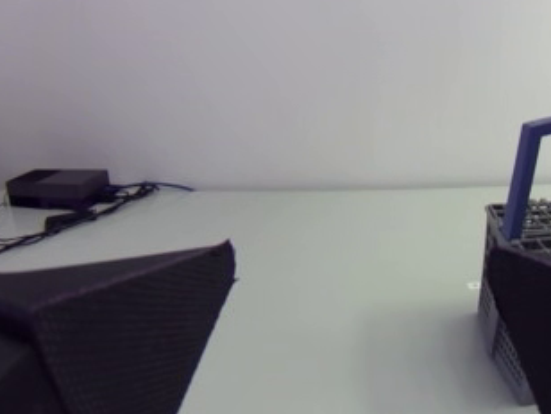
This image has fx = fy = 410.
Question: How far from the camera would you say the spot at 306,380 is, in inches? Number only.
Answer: 12.7

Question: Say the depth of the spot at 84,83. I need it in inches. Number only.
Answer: 32.1

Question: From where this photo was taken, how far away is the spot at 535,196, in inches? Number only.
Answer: 25.8

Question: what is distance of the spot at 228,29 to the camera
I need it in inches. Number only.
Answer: 28.6

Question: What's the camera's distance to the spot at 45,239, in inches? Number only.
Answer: 24.9

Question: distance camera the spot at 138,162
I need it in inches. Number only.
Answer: 33.8

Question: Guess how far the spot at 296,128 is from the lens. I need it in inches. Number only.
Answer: 30.5

